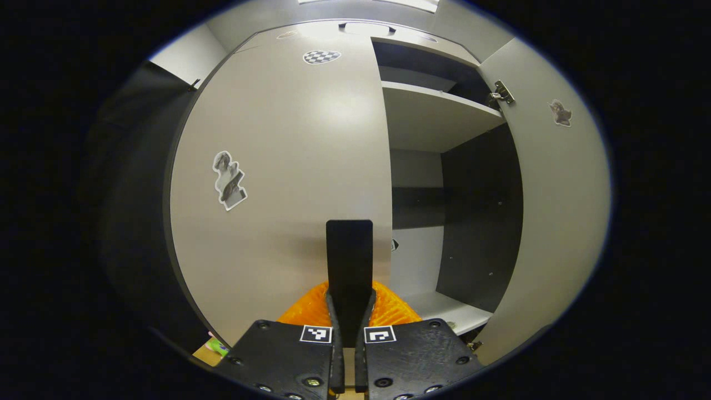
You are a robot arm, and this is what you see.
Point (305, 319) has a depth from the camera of 8.0cm.
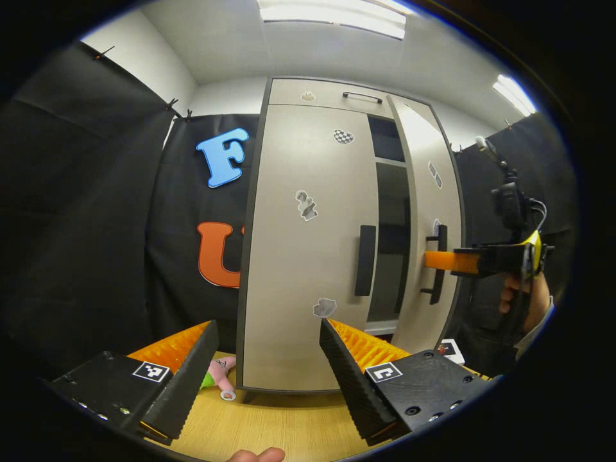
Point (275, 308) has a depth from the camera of 35.5cm.
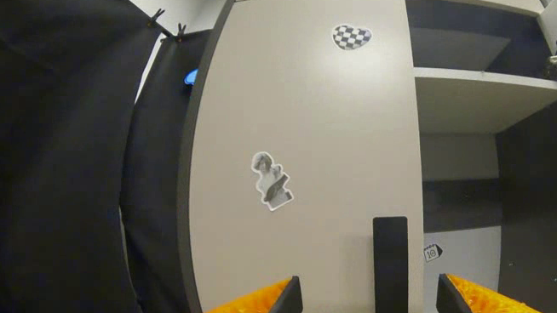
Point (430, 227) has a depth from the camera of 46.5cm.
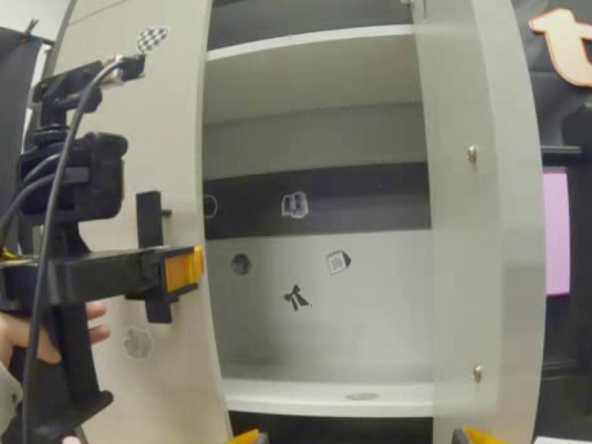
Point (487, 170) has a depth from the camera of 12.9cm.
